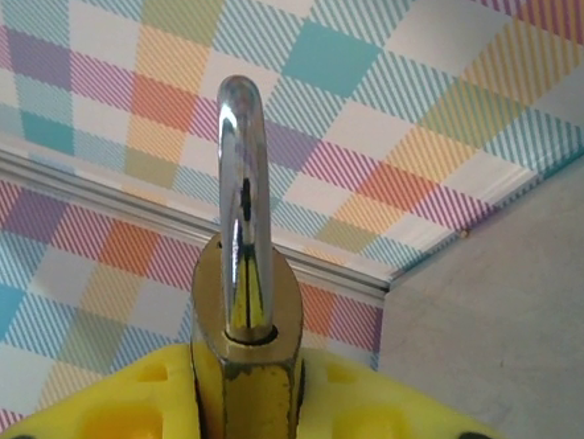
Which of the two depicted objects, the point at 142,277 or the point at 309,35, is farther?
the point at 142,277

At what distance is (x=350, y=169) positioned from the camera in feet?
2.445

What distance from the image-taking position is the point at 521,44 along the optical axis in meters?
0.519

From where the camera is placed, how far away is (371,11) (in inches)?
20.26

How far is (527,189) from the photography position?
705mm

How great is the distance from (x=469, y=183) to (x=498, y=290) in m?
0.144

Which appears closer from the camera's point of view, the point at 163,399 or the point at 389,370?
the point at 163,399

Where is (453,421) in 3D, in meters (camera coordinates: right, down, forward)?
(0.020, 0.026, 0.070)

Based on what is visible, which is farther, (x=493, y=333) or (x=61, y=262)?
(x=61, y=262)

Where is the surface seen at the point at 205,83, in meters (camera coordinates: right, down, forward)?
(-0.111, -0.173, 0.647)

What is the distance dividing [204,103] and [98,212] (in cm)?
36.8

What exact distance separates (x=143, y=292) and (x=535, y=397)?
602 mm

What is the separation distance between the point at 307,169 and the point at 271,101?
0.144m

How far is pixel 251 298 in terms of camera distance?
0.071 meters

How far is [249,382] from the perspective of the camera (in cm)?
7.0

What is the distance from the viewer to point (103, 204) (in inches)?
36.06

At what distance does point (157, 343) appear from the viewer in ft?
2.837

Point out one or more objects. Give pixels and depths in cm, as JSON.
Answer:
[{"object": "steel shackle", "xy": [241, 201], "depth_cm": 6.9}]
